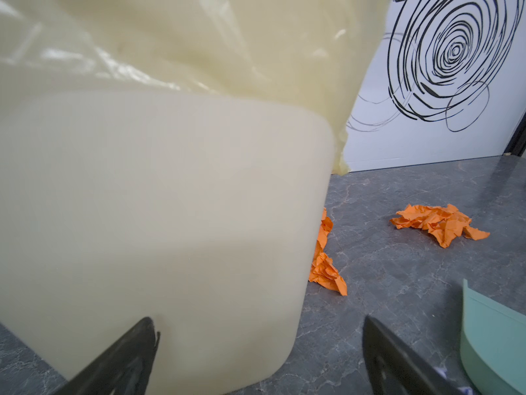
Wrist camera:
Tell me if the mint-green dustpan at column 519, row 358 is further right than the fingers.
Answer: Yes
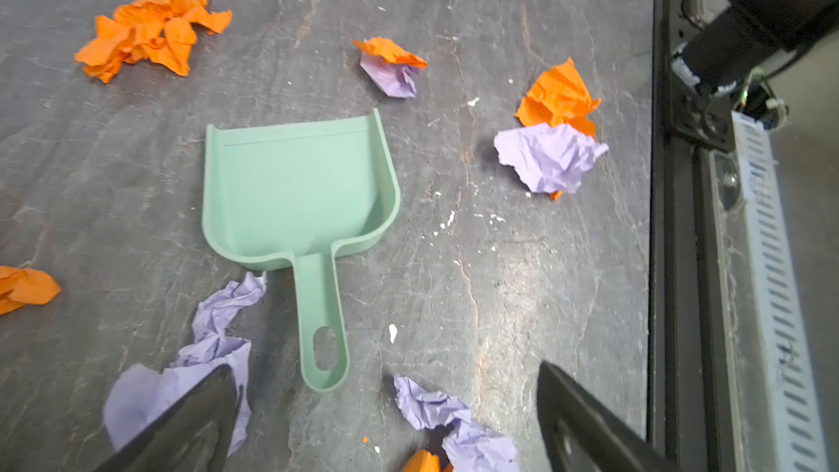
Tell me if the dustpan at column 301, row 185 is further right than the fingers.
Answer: No
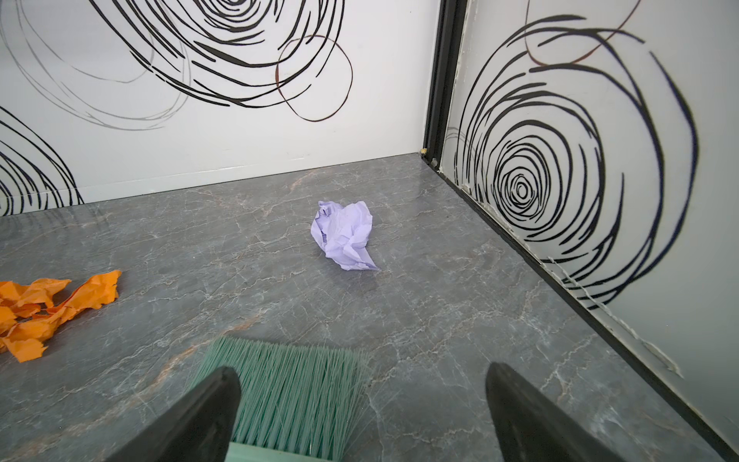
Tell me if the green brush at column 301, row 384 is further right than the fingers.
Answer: No
